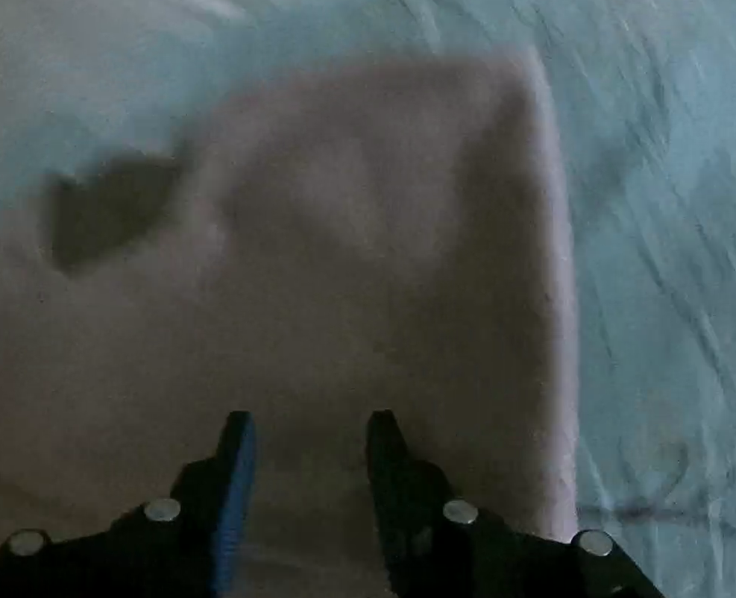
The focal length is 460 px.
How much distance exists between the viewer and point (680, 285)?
13.0cm

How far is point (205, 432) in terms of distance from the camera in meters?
0.166

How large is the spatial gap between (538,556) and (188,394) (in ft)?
0.495

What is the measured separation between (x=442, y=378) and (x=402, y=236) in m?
0.060

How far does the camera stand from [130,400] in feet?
0.605

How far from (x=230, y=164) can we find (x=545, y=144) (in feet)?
0.499

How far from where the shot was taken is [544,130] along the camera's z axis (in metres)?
0.174

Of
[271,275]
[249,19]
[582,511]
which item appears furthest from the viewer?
[249,19]

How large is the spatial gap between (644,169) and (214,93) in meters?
0.270

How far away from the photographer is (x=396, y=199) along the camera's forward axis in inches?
7.33

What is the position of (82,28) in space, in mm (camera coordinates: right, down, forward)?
(-242, -242, 295)

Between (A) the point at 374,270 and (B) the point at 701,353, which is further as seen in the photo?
(A) the point at 374,270

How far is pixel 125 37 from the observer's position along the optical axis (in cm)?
31.4

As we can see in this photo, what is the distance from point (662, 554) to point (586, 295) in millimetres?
86

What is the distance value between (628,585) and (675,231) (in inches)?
4.95

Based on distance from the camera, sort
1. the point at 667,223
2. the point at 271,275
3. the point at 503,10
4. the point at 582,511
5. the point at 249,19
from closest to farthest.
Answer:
the point at 582,511 < the point at 667,223 < the point at 271,275 < the point at 503,10 < the point at 249,19

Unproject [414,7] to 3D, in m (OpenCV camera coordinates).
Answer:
(0.036, -0.186, 0.253)

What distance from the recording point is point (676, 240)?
13.8cm

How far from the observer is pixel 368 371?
0.525 ft

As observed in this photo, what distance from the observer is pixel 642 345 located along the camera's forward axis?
12.8cm

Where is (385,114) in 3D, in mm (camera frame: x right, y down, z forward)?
(10, -86, 205)

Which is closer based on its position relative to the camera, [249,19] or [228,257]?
[228,257]
